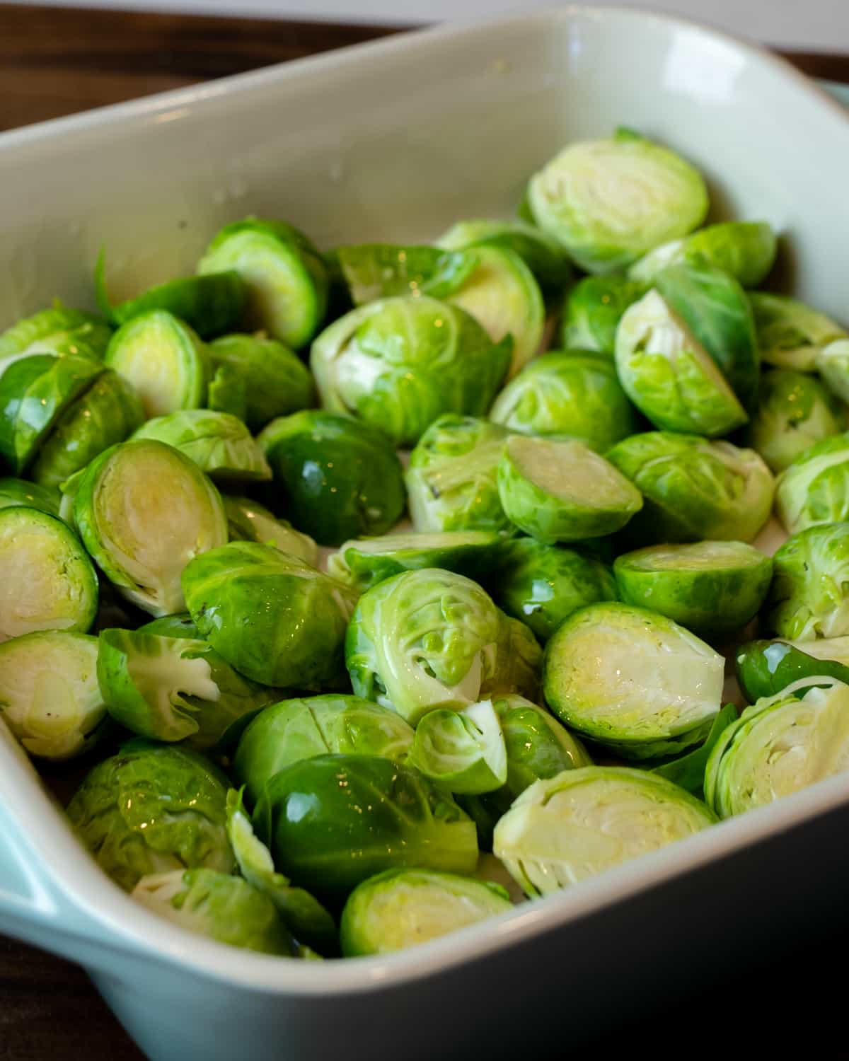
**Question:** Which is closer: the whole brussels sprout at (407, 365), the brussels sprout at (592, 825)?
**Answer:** the brussels sprout

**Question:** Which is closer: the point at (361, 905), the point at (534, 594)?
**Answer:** the point at (361, 905)

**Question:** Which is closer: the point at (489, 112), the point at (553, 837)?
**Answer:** the point at (553, 837)

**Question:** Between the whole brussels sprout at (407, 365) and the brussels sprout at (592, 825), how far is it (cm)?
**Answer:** approximately 13.3 centimeters

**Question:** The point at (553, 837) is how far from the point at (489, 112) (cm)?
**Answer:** approximately 21.7 centimeters

